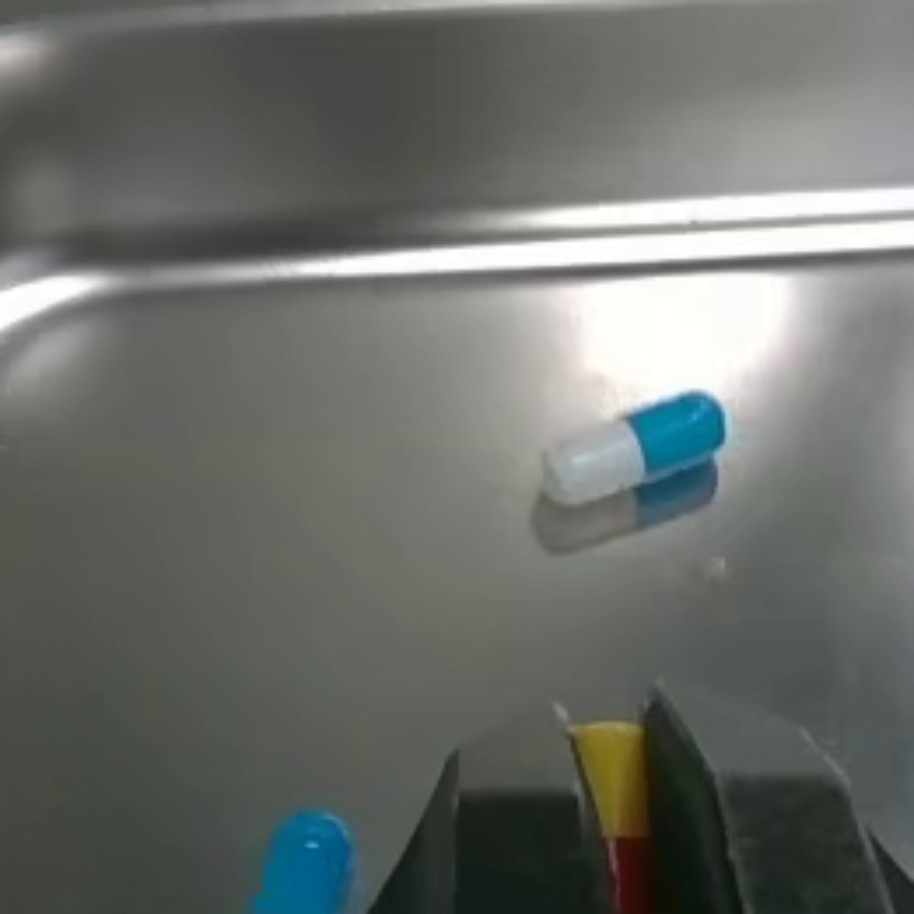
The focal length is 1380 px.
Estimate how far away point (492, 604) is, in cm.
13.6
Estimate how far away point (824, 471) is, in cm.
14.4
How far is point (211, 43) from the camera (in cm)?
15.0
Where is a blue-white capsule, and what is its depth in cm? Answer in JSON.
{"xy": [677, 435], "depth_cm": 14.0}
